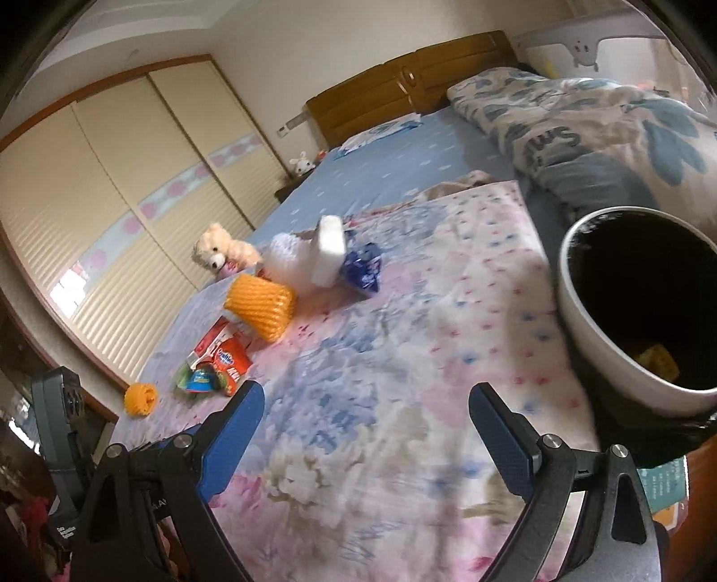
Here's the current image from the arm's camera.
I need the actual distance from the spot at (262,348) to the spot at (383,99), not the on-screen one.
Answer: 2.235 metres or so.
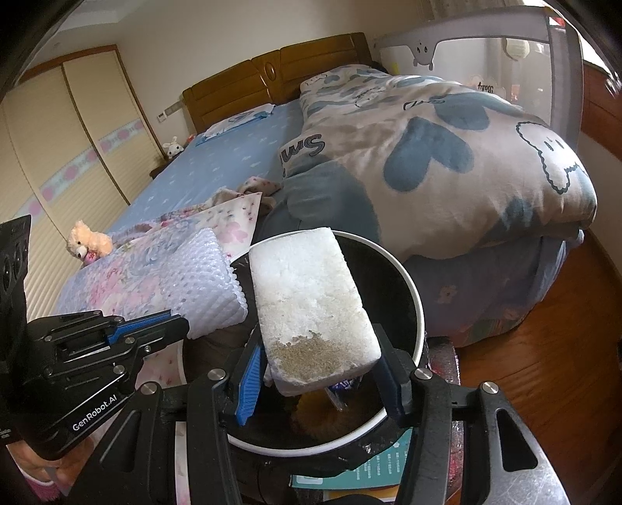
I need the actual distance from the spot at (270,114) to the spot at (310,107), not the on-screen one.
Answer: 0.819 metres or so.
